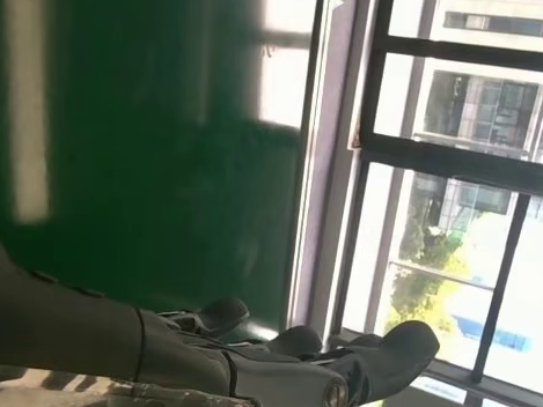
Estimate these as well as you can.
Please report the distance between the lens and the point at (360,274). No need to be exact.

3.1 m

How far are the point at (510,26) and the point at (360,274) from each other? No need to be exact.

1.6 m

Is the camera closer to the point at (178,80) than to the point at (447,315)?

yes

What's the depth to the point at (510,26)? No need to be exact.

2.5 m

How far into the scene is the point at (324,306), counting from the camera? No need to be exact.

2.9 m

Where along the depth axis is the point at (498,165), counting from the camera? No need to be exact.

2.5 m

Let me know the depth of the point at (415,185). No need to be exact.

2.9 m

